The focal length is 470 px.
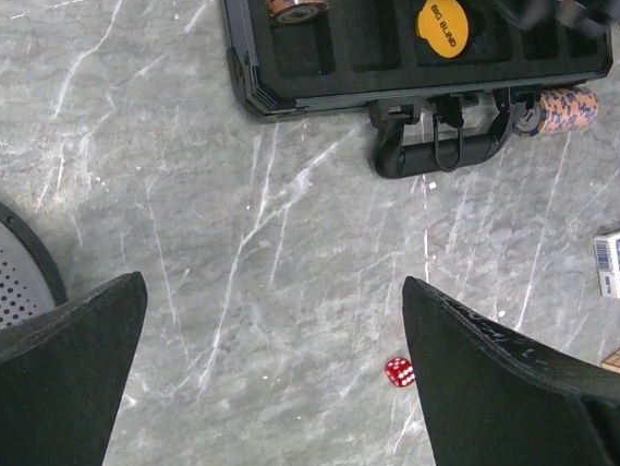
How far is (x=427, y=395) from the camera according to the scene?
0.402 ft

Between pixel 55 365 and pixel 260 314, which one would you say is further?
pixel 260 314

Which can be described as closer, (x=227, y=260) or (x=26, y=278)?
(x=26, y=278)

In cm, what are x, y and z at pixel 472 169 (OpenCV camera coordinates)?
(14.4, -5.6, 42.3)

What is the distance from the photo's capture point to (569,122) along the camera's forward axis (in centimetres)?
42.2

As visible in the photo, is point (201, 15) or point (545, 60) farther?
point (545, 60)

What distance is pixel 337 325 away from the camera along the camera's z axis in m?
0.372

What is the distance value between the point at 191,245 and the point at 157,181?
0.158 feet

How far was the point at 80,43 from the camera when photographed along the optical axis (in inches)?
11.28

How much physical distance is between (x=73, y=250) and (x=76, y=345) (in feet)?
0.701

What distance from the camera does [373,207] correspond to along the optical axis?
0.382 metres

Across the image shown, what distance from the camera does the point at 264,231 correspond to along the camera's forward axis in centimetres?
34.3

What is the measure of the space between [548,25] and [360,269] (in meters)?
0.250

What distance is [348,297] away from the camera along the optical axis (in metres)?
0.375

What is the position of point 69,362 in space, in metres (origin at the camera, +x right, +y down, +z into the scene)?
(-0.051, 0.027, 0.097)

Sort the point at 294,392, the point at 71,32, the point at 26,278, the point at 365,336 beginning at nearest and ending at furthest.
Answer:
the point at 26,278 → the point at 71,32 → the point at 294,392 → the point at 365,336

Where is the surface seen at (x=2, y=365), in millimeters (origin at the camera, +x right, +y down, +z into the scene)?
(-51, 22, 75)

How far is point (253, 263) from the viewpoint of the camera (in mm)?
341

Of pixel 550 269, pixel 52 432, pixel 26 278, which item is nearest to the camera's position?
pixel 52 432

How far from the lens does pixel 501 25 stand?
0.368 metres

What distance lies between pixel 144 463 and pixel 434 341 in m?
0.275

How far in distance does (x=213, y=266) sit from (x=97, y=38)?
165mm

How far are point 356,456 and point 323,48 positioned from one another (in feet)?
1.031
